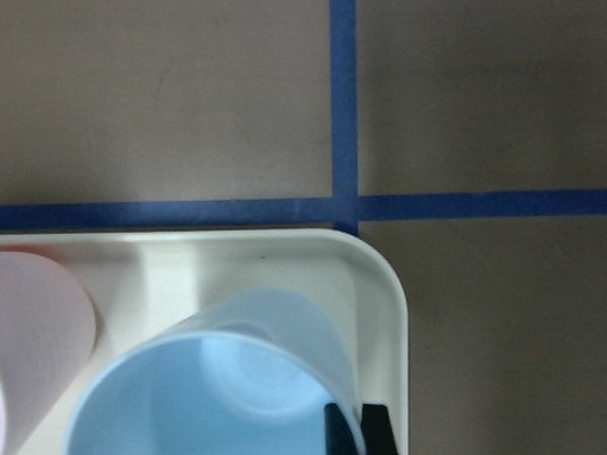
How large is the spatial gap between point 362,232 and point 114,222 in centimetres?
9.8

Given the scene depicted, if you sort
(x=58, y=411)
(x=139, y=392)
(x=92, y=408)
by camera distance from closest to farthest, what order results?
1. (x=92, y=408)
2. (x=139, y=392)
3. (x=58, y=411)

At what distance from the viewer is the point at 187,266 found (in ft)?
0.71

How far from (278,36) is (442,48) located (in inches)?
2.44

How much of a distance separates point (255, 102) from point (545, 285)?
134 millimetres

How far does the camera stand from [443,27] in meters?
0.21

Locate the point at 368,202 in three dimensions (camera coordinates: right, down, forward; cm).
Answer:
(2.6, -1.0, 21.5)

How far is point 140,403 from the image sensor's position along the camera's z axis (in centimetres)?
18.3

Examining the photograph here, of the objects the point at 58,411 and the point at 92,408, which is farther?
the point at 58,411

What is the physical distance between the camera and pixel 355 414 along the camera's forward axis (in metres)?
0.15

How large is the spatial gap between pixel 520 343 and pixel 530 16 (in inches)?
4.98

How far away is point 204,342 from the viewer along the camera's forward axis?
0.21m

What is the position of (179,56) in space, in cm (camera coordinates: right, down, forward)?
(-4.7, -6.5, 21.2)

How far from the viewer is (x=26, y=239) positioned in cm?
21.7

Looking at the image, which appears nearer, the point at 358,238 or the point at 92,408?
the point at 92,408

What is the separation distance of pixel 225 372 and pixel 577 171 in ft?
0.52

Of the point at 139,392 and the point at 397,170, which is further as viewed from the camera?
the point at 397,170

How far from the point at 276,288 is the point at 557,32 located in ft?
0.47

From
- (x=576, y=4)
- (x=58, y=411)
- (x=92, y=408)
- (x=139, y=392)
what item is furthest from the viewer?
(x=58, y=411)

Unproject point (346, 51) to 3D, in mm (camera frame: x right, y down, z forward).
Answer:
(16, -66, 209)

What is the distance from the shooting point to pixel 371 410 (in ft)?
0.49

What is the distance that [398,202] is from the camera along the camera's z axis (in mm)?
214

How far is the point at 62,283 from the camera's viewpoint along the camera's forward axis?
20.5cm
